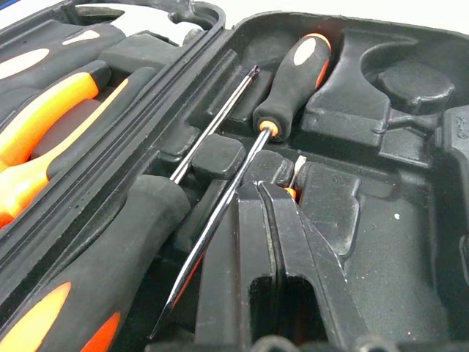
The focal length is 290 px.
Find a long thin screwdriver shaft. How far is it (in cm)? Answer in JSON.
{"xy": [196, 254], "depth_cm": 9.9}
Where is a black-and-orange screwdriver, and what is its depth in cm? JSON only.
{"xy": [303, 66], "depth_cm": 15.2}
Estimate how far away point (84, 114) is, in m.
0.148
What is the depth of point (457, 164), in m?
0.110
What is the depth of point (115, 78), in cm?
17.3
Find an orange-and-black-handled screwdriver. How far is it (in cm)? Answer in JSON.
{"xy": [23, 180], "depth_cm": 11.1}
